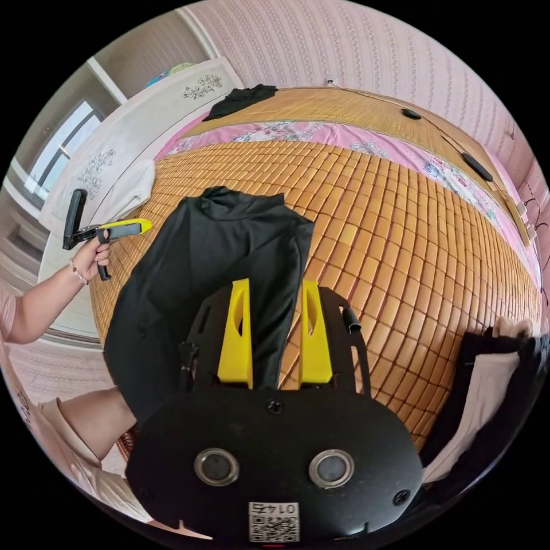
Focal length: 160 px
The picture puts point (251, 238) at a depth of 0.26 meters.
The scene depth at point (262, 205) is 0.26 meters.
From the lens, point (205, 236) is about 0.29 meters away.
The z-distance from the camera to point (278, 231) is 0.25 meters.
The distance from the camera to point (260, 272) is 0.24 meters.
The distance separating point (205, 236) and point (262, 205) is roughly 0.12 meters.
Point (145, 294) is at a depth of 0.28 meters.
